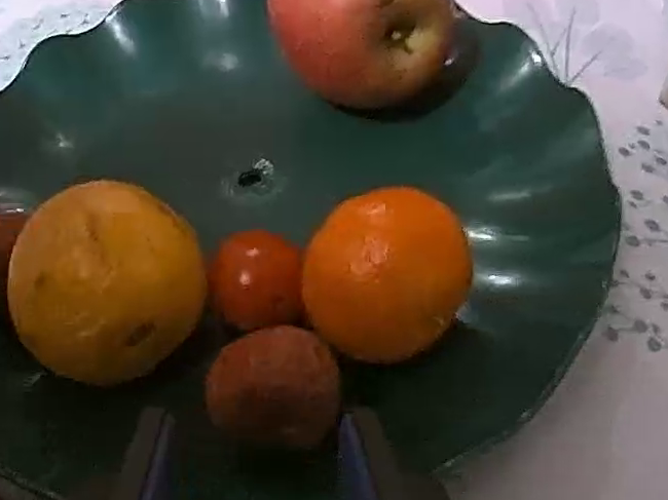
Which object lies further away from the lens, the apple at column 359, row 7 or the dark green scalloped plate at column 177, row 100? Tell me briefly.
The dark green scalloped plate is farther.

Is the large yellow-orange citrus at column 108, row 280's width under 4.3 inches? Answer yes or no.
yes

Guess how far the large yellow-orange citrus at column 108, row 280 is from the lens. Report lengths in inches. Tell me briefly.
Around 5.7 inches.

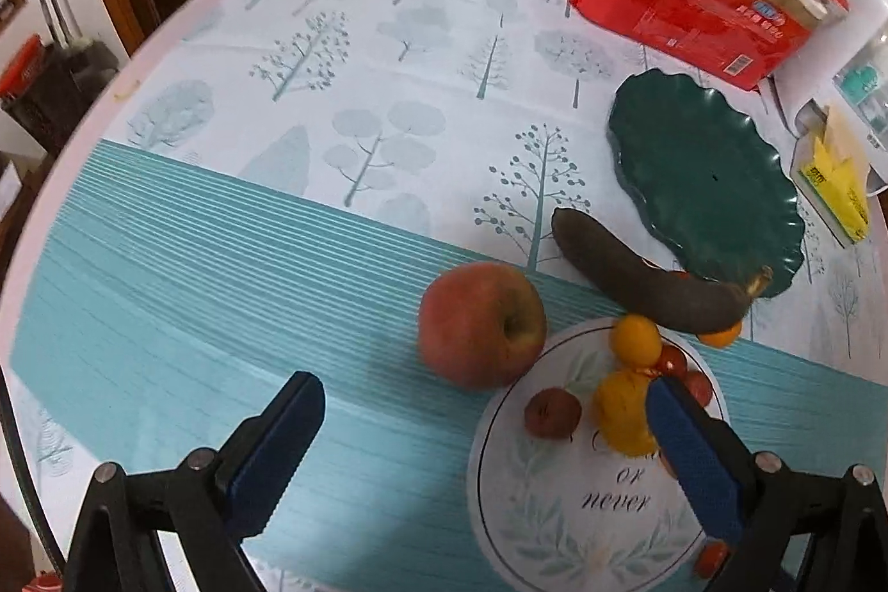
Which object lies further away from the lens, the red apple at column 481, row 313 or the green plate at column 708, row 186? Tell me briefly.
The green plate is farther.

Is the red apple at column 481, row 313's width under 1 inch? Answer yes or no.
no

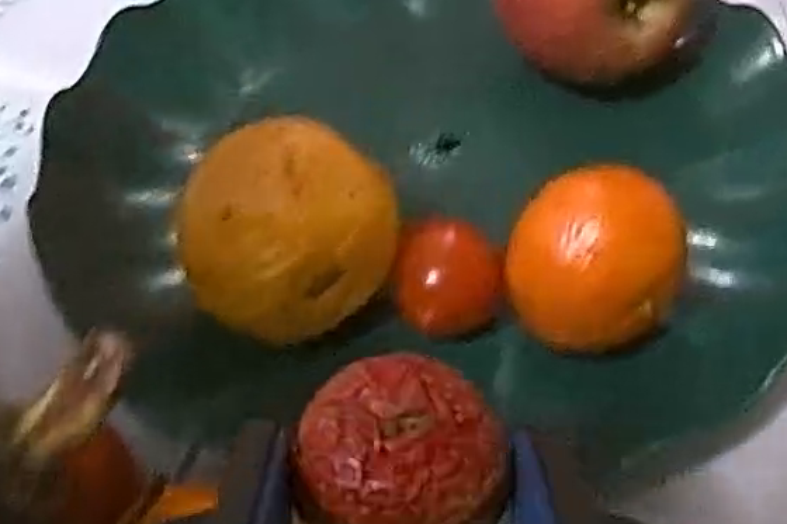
Which object lies further away from the lens, the green plate at column 353, row 25 or the small red tomato at column 447, row 278? Tell me briefly.
The green plate is farther.

Is the orange at column 595, row 253's width under 0.9 inches? Answer yes or no.
no

